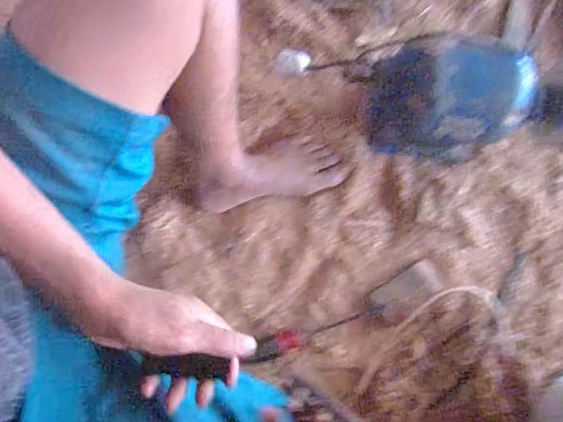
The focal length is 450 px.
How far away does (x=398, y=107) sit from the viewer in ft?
2.010

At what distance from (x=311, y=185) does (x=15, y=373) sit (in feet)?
1.608

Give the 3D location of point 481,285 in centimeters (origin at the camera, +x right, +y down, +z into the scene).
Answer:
(29.3, 10.9, 68.0)

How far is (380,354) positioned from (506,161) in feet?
1.165

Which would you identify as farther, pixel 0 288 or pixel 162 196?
pixel 162 196

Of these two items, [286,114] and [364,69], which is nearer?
[364,69]

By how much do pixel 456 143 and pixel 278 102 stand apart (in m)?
0.275

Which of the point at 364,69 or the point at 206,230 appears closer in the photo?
the point at 364,69

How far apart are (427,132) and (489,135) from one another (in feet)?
0.259

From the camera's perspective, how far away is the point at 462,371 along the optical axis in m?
0.671

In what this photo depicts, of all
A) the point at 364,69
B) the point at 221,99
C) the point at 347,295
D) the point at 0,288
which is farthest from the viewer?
the point at 347,295

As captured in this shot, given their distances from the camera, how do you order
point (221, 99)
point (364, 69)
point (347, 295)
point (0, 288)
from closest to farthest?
1. point (0, 288)
2. point (221, 99)
3. point (364, 69)
4. point (347, 295)

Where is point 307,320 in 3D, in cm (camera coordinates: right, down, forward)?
(3.8, 16.4, 68.2)

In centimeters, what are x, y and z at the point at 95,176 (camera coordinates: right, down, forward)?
(-17.6, -3.2, 42.0)

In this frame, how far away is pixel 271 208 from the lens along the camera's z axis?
2.337 ft

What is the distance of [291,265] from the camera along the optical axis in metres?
0.709

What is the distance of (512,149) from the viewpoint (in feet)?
2.365

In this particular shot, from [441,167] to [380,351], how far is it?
29.5cm

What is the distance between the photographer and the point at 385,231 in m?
0.711

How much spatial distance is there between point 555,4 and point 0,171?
845 mm

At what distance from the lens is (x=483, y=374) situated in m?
0.667

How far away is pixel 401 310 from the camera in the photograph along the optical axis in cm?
68.0

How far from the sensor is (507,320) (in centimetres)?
67.8
